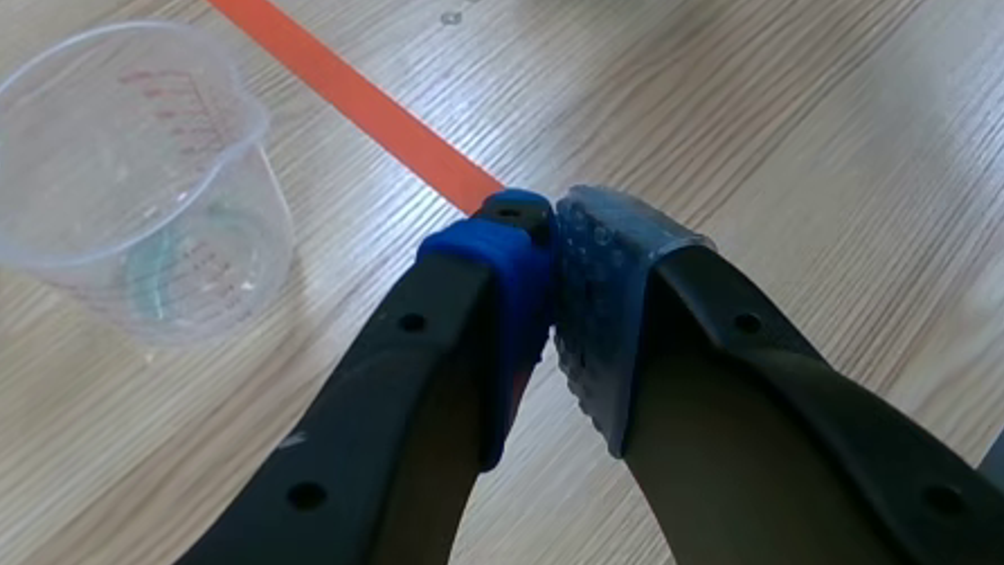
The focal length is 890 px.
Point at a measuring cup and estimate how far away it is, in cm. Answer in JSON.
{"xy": [109, 174], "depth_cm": 33.3}
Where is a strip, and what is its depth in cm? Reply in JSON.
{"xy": [354, 95], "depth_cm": 38.8}
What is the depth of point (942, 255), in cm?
33.2
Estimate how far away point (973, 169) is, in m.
0.352
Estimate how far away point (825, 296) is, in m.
0.325
